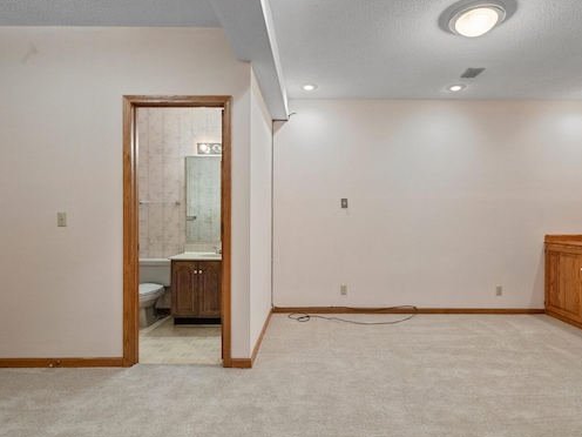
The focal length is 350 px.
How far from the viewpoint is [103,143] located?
278 cm

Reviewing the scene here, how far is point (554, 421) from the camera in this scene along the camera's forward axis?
1812 millimetres

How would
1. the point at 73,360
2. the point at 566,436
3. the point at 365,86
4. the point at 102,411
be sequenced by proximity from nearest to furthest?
the point at 566,436 < the point at 102,411 < the point at 73,360 < the point at 365,86

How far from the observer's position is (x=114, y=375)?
2.60 m

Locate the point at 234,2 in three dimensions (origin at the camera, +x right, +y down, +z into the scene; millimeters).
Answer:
(-302, -1168, 1972)

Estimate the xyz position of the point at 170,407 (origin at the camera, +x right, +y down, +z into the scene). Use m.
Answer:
(-0.70, 1.11, 2.13)

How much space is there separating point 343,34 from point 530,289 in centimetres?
355

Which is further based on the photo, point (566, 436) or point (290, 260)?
point (290, 260)

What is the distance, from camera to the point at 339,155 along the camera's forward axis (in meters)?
4.19

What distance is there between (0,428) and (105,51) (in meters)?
2.50

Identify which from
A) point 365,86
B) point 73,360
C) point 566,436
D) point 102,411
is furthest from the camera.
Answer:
point 365,86

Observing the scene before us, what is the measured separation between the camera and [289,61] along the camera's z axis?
3.19 meters

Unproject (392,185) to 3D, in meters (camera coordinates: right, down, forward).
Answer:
(1.22, -0.40, 4.14)

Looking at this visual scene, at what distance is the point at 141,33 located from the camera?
2.79m

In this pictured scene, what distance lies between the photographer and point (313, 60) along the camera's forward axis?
10.3 feet

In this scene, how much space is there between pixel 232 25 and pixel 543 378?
309cm

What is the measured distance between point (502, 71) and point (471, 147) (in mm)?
1022

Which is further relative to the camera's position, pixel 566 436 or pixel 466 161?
pixel 466 161

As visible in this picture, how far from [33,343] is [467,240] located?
14.0 feet

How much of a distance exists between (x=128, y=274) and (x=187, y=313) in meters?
1.27

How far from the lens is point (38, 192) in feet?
9.22

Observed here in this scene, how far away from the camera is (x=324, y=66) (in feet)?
10.7

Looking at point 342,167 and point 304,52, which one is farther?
point 342,167
